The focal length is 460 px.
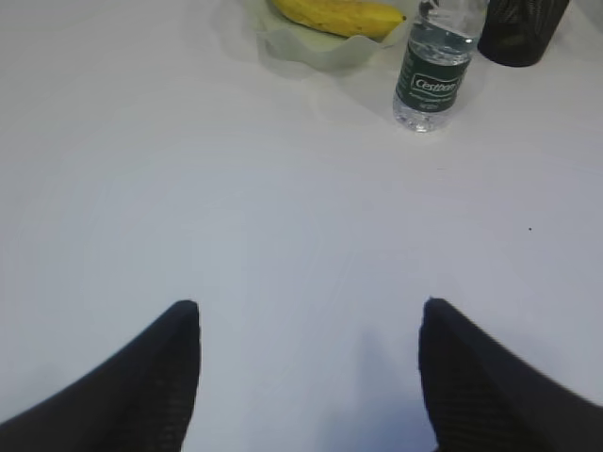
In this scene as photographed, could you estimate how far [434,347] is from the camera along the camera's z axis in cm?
10.8

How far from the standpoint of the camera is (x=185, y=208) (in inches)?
16.04

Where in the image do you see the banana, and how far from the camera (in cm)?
(338, 15), 53.7 cm

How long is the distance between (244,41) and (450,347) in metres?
0.52

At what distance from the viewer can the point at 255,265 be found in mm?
377

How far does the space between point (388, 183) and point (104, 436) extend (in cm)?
38.8

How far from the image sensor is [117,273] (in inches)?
14.49

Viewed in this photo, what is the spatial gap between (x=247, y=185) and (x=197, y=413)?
0.20 metres

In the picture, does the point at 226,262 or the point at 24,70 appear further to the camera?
the point at 24,70

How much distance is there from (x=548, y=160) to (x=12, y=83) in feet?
1.82

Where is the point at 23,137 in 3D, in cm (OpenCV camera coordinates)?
(-26.8, -7.0, 45.0)

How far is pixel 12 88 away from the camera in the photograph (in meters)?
0.49

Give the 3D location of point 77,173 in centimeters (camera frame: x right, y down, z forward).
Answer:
(-20.5, -3.4, 42.6)

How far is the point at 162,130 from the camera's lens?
1.519ft

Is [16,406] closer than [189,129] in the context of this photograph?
Yes

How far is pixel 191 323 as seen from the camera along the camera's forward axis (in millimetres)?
108

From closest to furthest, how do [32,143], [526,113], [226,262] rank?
[226,262] → [32,143] → [526,113]

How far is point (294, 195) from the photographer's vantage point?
42.0cm
